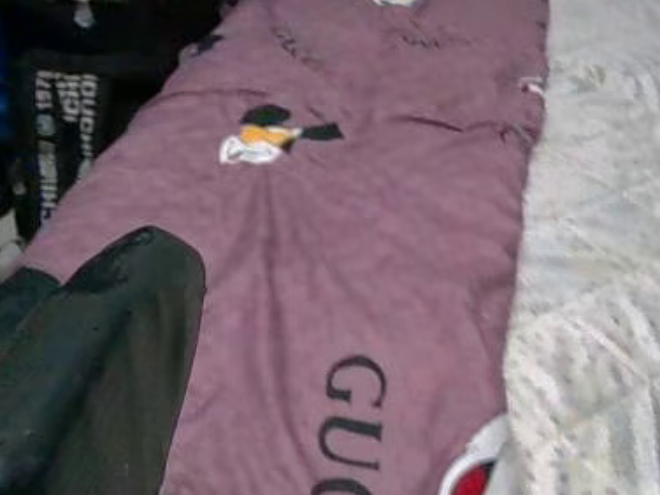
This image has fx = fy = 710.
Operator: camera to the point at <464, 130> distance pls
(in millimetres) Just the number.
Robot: 771
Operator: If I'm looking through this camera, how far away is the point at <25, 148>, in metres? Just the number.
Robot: 1.092
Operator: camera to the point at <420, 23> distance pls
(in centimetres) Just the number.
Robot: 97.5
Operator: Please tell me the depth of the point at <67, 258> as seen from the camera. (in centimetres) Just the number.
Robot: 61.6
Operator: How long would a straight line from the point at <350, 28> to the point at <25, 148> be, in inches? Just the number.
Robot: 20.2
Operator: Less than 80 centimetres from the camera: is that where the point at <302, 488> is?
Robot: yes
